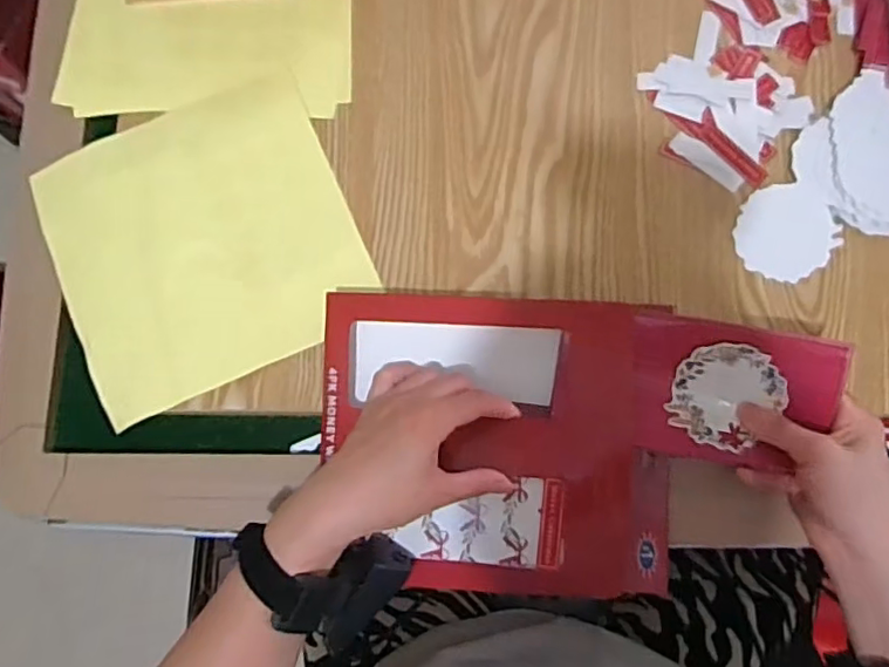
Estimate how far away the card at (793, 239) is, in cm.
48.7
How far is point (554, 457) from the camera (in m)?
0.423
